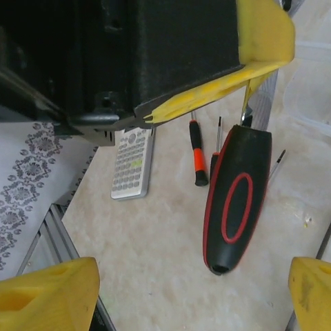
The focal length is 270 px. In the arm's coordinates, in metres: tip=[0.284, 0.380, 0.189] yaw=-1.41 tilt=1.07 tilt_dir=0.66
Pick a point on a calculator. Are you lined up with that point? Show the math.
Calculator: pixel (134, 166)
Going straight down, the gripper lands at: (239, 274)
Offset right in the image ≈ -0.253 m
Offset up in the image ≈ 0.172 m
Image right, in the arm's axes = (cos(yaw), sin(yaw)) = (cos(-1.41), sin(-1.41)) = (0.160, -0.987)
Image up, in the arm's axes = (-sin(yaw), cos(yaw)) = (0.987, 0.160)
Move = offset right × image right + offset up × image up = -0.253 × (0.160, -0.987) + 0.172 × (0.987, 0.160) = (0.129, 0.277) m
New position = tip + move = (0.284, 0.380) + (0.129, 0.277) = (0.413, 0.657) m
Distance to move = √(0.129² + 0.277²) = 0.306 m
Lined up (within 0.02 m)? 0.306 ≥ 0.02, so no
